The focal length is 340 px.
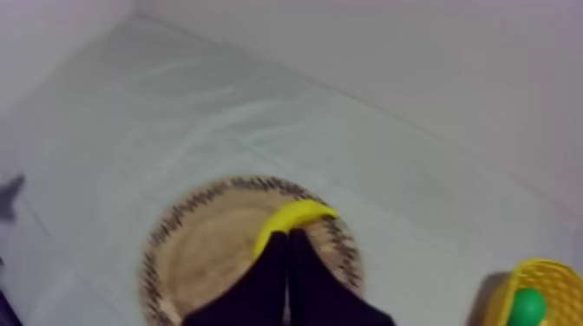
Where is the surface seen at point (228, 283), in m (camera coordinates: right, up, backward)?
(-0.097, -0.159, -0.423)

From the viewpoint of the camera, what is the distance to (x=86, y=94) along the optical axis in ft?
2.03

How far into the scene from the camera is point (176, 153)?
1.773 ft

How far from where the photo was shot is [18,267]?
39.2 cm

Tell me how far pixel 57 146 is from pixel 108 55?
0.28 meters

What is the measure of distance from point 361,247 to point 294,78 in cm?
36.3

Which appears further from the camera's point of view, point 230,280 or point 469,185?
point 469,185

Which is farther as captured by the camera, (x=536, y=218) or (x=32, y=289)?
(x=536, y=218)

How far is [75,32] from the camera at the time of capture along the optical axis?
0.69 meters

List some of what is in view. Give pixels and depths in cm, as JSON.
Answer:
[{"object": "board", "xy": [218, 261], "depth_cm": 44.0}, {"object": "banana", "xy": [291, 219], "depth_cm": 44.3}]

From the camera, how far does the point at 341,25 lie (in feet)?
1.86

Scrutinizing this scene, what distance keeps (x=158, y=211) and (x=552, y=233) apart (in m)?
0.68

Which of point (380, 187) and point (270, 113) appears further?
point (270, 113)

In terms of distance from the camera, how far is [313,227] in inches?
18.52

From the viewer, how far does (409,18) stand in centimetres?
49.4

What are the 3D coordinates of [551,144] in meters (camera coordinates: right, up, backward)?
(0.435, 0.035, -0.468)

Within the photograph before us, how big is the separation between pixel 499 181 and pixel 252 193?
1.438ft

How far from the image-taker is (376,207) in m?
0.50
